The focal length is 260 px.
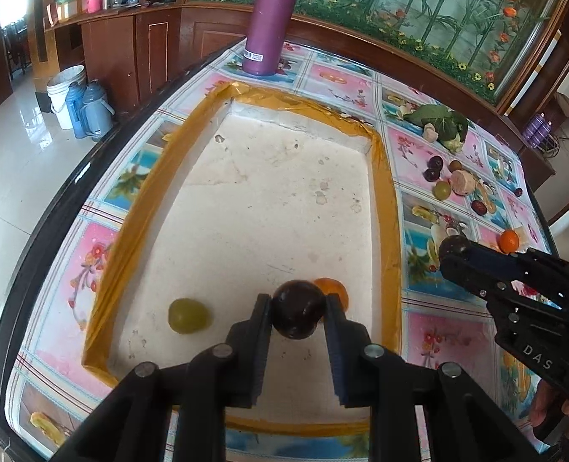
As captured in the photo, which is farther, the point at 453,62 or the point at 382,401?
the point at 453,62

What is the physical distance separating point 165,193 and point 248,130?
129 millimetres

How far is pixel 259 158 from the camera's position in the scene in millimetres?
253

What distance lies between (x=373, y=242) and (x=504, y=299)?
0.131 meters

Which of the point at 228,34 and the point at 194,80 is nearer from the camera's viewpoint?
the point at 194,80

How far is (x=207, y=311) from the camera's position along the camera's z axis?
165 millimetres

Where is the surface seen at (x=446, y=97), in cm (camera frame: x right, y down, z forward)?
(82.9, -69.9, 102.1)

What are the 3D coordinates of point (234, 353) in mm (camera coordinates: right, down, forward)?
(-16, 38, 74)

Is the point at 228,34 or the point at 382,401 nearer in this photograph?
the point at 382,401

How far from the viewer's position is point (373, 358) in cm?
7.0

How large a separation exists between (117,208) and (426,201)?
0.335 meters

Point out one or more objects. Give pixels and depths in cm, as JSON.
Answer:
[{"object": "white tray", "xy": [387, 206], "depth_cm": 21.8}, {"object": "purple bottle", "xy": [274, 14], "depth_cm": 28.7}, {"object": "green grape", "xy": [188, 315], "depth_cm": 14.6}, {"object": "dark plum", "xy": [299, 308], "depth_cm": 11.1}]

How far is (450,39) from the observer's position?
0.834 meters

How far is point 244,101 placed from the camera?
0.261m

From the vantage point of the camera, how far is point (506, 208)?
1.161ft

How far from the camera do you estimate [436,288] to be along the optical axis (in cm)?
22.0

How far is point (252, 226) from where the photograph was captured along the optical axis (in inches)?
8.31

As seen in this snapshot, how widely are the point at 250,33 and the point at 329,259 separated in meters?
0.364
